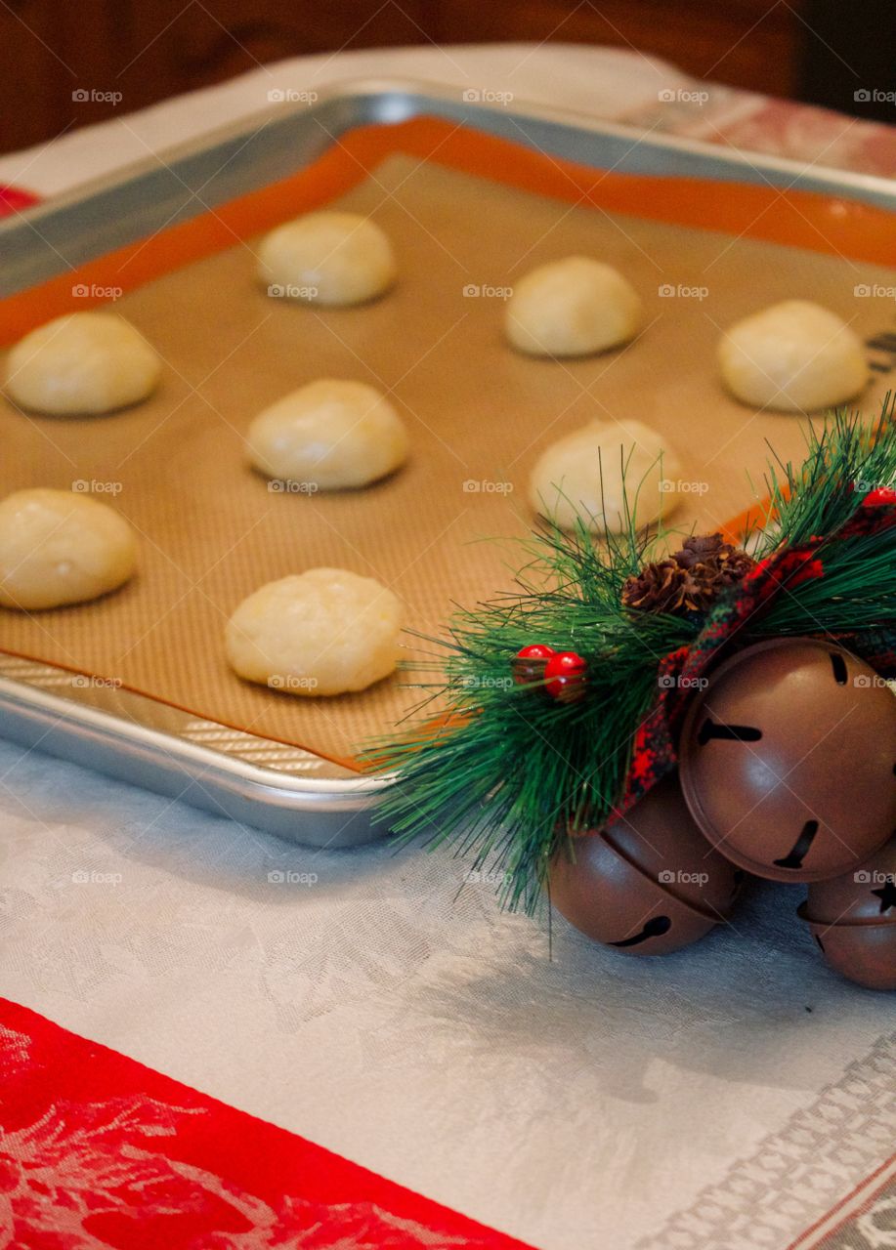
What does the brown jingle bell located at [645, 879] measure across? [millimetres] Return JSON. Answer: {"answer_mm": 46}
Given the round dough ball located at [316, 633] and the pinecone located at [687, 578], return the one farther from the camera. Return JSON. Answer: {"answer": "round dough ball"}
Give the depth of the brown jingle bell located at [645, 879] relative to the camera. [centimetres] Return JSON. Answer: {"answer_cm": 53.9}
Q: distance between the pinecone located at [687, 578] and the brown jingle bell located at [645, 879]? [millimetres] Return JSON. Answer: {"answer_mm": 77}
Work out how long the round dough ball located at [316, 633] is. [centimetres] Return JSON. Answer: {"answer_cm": 5.9}
